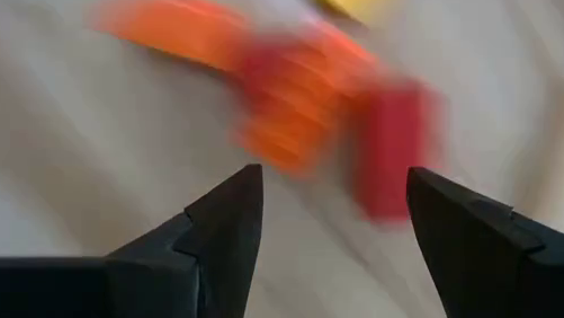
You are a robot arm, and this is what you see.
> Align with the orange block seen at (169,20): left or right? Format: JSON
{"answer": "left"}
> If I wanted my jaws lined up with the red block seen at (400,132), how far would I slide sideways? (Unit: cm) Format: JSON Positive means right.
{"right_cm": 2.9}
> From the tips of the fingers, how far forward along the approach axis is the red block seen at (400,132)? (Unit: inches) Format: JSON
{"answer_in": 1.9}
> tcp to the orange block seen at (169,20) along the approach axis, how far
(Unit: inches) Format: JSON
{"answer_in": 2.2}
